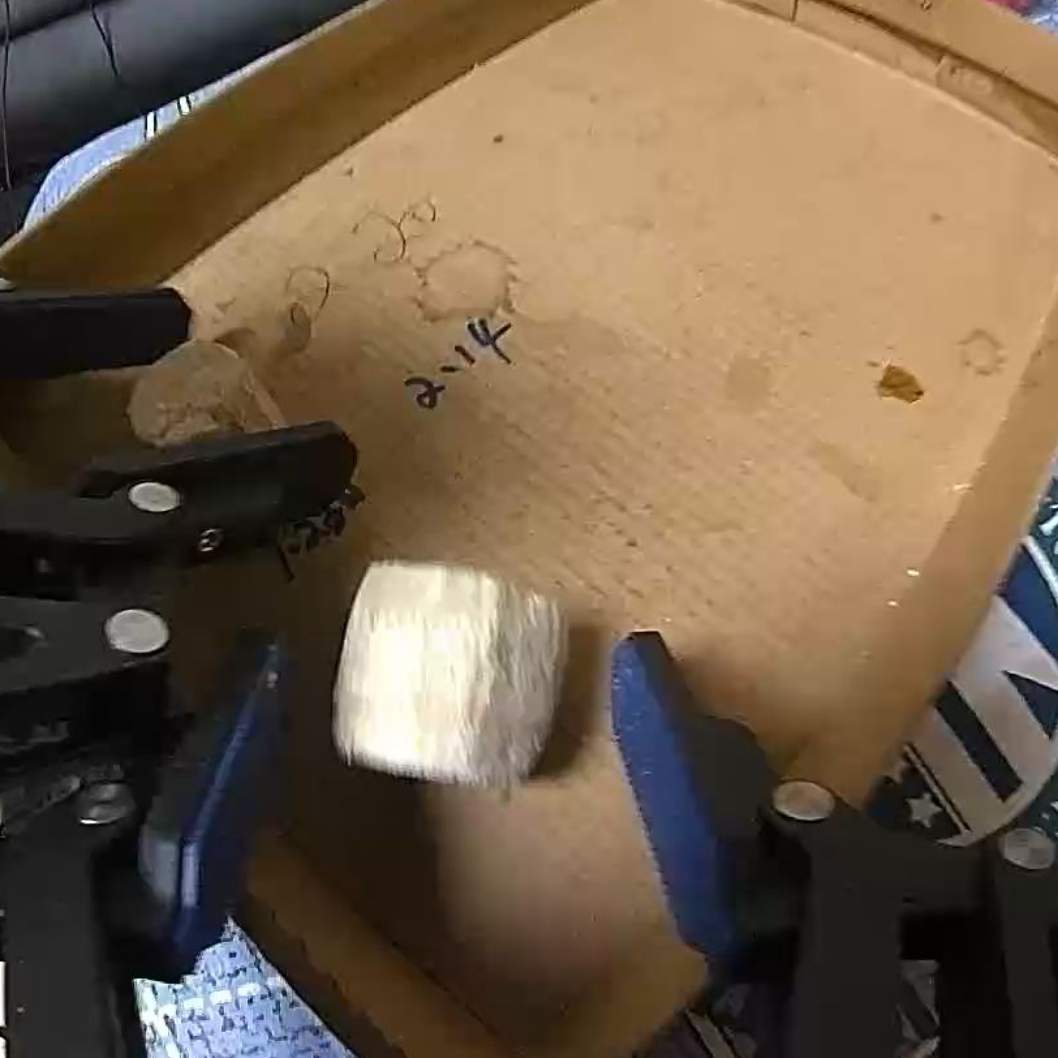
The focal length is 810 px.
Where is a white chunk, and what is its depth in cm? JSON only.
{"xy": [448, 671], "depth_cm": 10.9}
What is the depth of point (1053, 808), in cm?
10.6
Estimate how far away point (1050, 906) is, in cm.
5.3
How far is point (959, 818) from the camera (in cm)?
11.1
